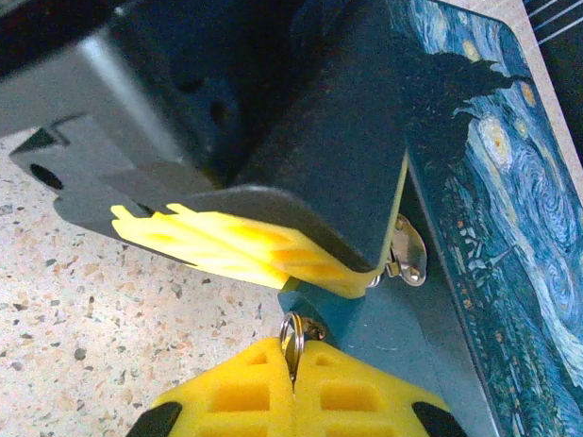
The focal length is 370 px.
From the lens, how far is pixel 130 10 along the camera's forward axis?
0.097 ft

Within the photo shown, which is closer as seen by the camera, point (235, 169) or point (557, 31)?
point (235, 169)

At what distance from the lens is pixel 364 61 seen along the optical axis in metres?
0.064

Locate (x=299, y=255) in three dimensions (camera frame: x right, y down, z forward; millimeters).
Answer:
(1, 7, 68)

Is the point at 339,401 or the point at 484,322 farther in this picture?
the point at 484,322

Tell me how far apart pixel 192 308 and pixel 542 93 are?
0.446m

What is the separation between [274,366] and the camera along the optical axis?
7.6 centimetres

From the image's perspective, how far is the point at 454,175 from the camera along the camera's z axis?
121mm

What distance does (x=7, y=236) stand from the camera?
113 millimetres

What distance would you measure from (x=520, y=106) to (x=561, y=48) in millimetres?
384

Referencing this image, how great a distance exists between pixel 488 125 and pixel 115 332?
0.155 meters

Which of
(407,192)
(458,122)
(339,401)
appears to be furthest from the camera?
(458,122)

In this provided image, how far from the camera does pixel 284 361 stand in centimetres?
7.8

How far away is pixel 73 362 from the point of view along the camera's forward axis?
0.374 ft

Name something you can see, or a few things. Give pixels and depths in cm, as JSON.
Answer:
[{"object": "key", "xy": [292, 333], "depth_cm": 8.9}, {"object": "Starry Night tin", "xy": [496, 210], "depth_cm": 13.1}]

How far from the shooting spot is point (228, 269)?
0.301 feet

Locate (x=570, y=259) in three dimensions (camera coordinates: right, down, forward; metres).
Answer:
(0.119, 0.017, 0.156)

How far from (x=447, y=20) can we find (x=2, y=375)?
19.4cm
